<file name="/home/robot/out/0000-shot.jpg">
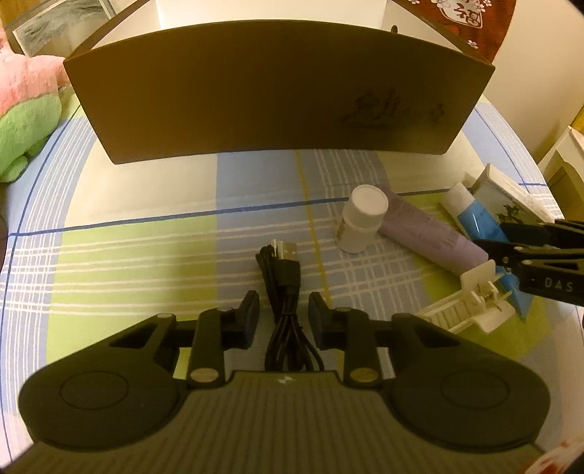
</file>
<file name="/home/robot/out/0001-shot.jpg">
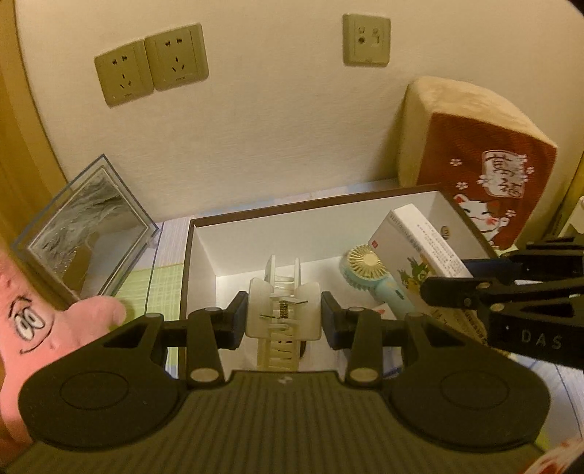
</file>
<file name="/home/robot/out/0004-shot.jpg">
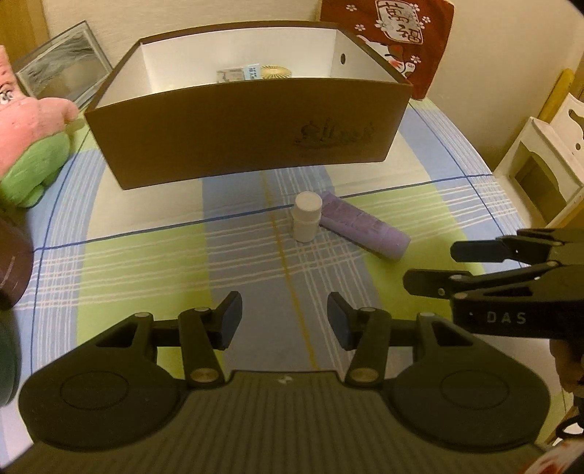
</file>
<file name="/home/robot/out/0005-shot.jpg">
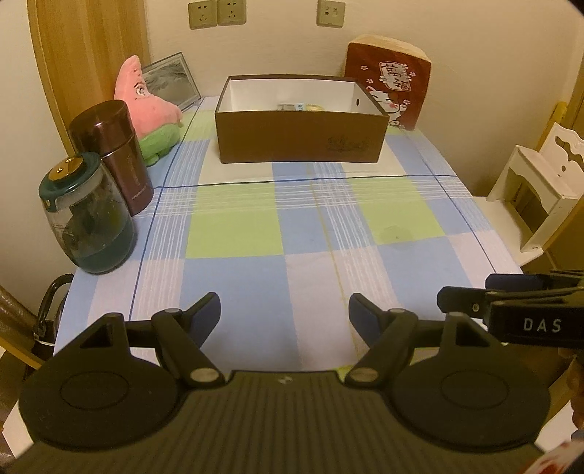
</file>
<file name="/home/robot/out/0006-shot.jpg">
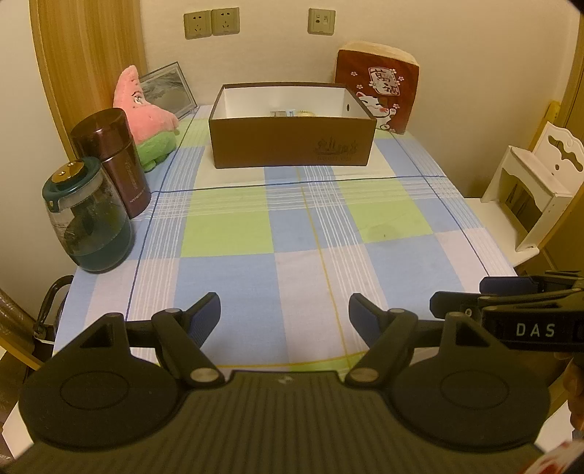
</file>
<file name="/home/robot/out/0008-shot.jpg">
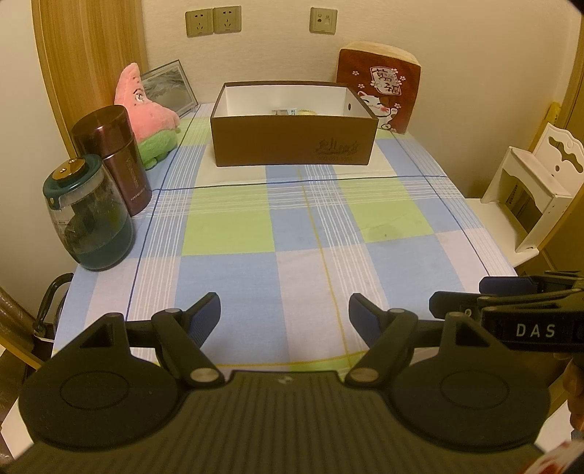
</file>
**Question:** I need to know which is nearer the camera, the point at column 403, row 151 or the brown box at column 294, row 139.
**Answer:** Looks like the brown box at column 294, row 139.

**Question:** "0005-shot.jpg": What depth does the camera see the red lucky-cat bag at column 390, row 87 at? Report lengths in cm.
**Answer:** Estimated at 62.2 centimetres.

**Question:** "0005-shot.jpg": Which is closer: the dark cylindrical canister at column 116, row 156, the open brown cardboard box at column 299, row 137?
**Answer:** Going with the dark cylindrical canister.

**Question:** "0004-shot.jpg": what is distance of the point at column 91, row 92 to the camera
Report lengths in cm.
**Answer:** Approximately 39.8 centimetres.

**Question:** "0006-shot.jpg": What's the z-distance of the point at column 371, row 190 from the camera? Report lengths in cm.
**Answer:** The point at column 371, row 190 sits about 53.4 centimetres away.

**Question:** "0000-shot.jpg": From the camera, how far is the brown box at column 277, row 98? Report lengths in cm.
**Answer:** Looks like 18.4 centimetres.

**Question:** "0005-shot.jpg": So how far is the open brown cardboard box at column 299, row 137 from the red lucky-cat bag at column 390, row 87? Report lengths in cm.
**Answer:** Best guess: 34.4 centimetres.

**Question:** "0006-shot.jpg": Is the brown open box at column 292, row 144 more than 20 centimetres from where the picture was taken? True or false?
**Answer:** true

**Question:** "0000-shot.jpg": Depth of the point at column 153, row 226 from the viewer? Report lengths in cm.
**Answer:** Looks like 19.2 centimetres.

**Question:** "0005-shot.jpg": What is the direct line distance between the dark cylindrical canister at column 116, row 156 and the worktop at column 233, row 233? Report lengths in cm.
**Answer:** It comes to 22.8 centimetres.

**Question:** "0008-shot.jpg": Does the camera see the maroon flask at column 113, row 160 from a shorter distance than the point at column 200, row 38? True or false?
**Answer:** true

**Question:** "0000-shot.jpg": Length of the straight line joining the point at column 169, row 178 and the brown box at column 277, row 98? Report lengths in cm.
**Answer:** About 11.1 centimetres apart.

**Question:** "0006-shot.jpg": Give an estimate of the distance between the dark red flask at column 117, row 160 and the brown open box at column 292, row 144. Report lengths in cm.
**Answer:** Just about 34.0 centimetres.

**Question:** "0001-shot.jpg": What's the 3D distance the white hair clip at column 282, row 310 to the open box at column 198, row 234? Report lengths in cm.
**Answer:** Just about 22.1 centimetres.

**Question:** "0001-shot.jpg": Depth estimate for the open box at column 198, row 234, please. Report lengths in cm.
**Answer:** Maybe 32.8 centimetres.

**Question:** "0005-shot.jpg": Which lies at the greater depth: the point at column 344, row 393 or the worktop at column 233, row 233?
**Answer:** It would be the worktop at column 233, row 233.

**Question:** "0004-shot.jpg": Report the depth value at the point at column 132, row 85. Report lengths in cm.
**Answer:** 31.3 centimetres or so.

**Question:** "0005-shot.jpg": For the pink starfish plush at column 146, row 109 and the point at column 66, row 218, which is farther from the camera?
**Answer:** The farther one is the pink starfish plush at column 146, row 109.

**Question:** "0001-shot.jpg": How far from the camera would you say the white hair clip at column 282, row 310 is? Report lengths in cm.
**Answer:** It's roughly 13.8 centimetres from the lens.

